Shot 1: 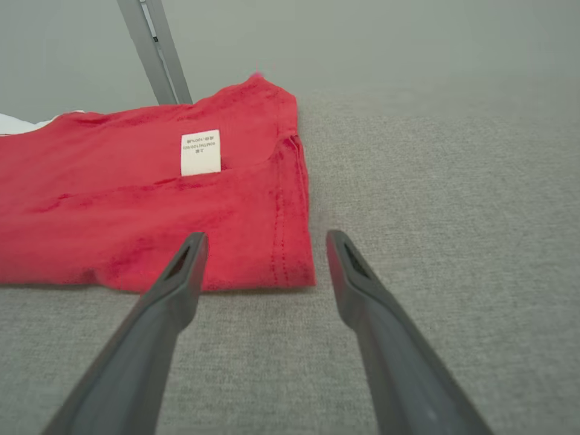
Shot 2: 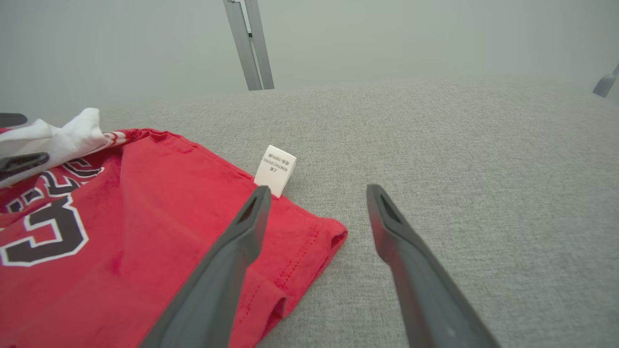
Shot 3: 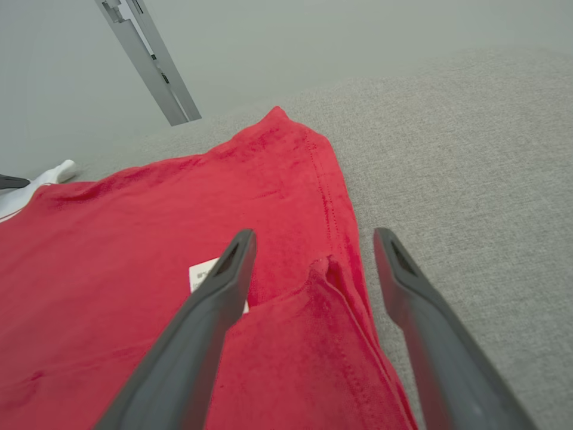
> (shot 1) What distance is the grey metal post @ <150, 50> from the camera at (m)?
approximately 0.563 m
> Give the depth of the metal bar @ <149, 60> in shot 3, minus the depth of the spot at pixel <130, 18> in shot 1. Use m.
0.085 m
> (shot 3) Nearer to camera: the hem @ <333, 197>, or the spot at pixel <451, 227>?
the spot at pixel <451, 227>
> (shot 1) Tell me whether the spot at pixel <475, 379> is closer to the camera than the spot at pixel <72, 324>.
yes
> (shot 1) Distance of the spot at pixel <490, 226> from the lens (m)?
approximately 0.164 m
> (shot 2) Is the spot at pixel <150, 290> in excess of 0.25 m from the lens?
no
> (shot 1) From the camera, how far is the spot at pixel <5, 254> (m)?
approximately 0.150 m
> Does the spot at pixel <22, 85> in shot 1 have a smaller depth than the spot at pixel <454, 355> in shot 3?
no
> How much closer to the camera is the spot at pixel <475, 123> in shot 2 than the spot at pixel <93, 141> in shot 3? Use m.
0.495 m
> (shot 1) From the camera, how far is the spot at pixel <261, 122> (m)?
approximately 0.254 m
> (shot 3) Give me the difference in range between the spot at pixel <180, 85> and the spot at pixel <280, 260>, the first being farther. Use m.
approximately 0.476 m
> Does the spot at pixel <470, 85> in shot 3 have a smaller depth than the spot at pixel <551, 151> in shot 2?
no
